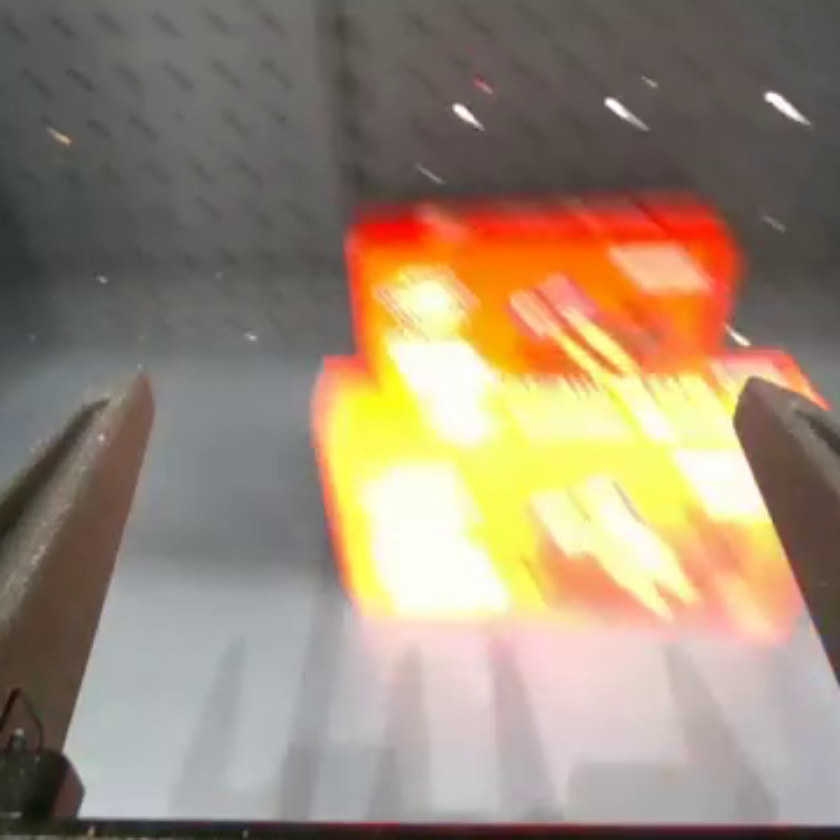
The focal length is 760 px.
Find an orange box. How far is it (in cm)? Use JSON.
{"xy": [474, 271], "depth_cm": 32.3}
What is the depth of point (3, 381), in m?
0.45
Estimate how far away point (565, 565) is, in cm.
28.6
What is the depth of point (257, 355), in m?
0.43
